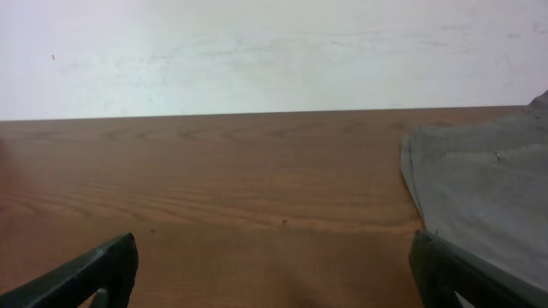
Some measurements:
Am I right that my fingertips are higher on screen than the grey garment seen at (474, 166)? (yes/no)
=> no
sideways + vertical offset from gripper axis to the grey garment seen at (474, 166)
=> right: 276 mm, then down: 102 mm
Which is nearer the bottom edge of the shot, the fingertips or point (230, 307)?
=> point (230, 307)
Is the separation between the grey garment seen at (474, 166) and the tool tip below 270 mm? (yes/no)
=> no
